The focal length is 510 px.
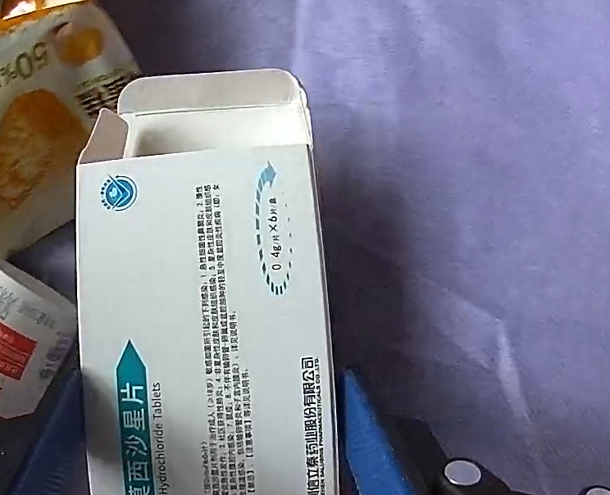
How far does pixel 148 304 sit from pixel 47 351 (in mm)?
56

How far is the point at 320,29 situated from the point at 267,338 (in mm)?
130

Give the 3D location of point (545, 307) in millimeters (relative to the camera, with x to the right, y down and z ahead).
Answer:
(77, 18, 145)

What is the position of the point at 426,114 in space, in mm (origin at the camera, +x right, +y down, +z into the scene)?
(43, -46, 168)

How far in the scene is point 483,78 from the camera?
168mm

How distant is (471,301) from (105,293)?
0.347 feet

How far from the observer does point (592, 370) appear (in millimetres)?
138

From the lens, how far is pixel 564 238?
149 millimetres

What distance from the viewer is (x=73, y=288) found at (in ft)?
0.57

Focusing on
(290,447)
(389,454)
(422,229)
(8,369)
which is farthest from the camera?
(422,229)

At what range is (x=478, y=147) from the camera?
162mm

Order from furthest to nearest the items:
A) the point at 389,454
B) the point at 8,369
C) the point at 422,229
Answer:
the point at 422,229
the point at 8,369
the point at 389,454

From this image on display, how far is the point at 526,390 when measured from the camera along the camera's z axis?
140 millimetres

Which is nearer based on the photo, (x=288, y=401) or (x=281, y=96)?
(x=288, y=401)

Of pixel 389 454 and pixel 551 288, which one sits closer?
pixel 389 454

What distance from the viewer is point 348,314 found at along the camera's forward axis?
155 millimetres

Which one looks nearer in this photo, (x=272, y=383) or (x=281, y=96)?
(x=272, y=383)

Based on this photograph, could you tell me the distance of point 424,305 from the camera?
0.499 feet

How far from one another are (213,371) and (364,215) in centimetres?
7.8

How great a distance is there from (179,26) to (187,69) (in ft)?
0.08

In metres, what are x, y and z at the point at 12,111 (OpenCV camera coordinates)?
(-0.089, -0.043, 0.133)

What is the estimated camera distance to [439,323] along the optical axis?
0.492ft

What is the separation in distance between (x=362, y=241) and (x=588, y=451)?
0.10 m
